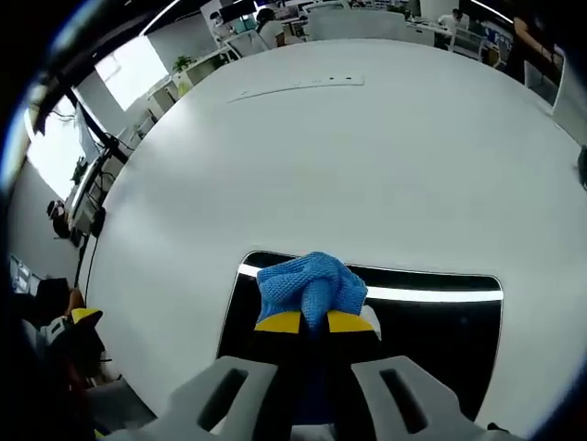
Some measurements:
From the viewpoint of this photo, the spot at <334, 307> is 104 millimetres away.
Relative to the blue cleaning cloth located at <311, 284>, the spot at <312, 79> is further back by 231 millimetres.
The range from the camera to the spot at <146, 145> is 465 millimetres.
Looking at the spot at <299, 265> and the spot at <302, 165>, what sits nearer the lens is the spot at <299, 265>.
The spot at <279, 172> sits 216 millimetres from the camera.
